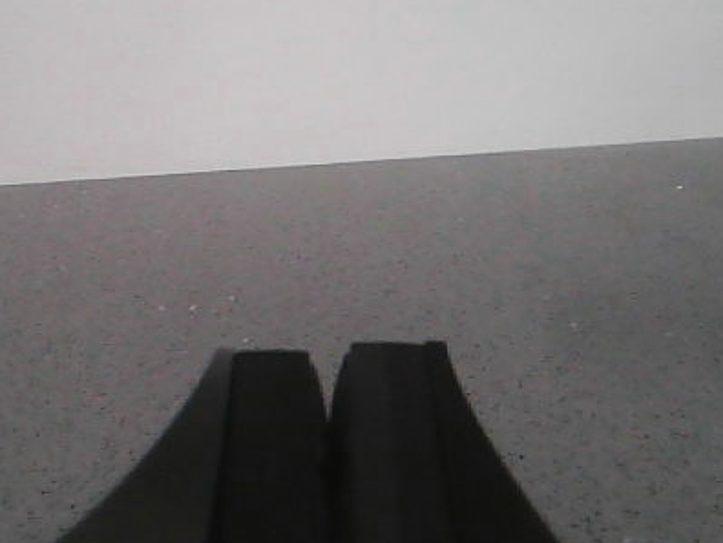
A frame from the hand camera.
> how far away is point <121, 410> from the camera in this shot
39.9 cm.
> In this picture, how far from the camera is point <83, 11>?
68.1 cm.
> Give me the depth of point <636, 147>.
72.3 cm.
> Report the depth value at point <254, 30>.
69.1 cm.
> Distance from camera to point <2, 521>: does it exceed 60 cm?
No.
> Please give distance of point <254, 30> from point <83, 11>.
13.4 cm.
